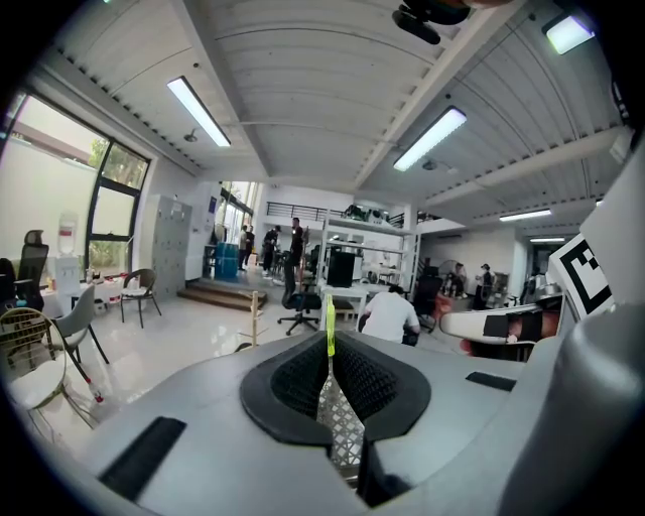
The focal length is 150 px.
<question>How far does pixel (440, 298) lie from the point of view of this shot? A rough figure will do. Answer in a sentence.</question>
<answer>Seen from the camera, pixel (440, 298) lies at a depth of 259 cm.</answer>
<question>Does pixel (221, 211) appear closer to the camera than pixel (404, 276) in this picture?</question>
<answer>No.</answer>
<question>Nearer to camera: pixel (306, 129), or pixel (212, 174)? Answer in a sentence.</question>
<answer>Comparing pixel (306, 129) and pixel (212, 174), the smaller distance from the camera belongs to pixel (306, 129).</answer>
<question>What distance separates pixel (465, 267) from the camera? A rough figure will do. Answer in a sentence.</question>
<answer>Looking through the camera, pixel (465, 267) is about 442 cm away.</answer>
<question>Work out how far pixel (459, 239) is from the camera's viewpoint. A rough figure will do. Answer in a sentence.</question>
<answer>The camera sees pixel (459, 239) at a depth of 468 cm.</answer>
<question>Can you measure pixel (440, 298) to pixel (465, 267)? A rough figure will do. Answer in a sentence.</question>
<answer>The distance from pixel (440, 298) to pixel (465, 267) is 334 cm.</answer>
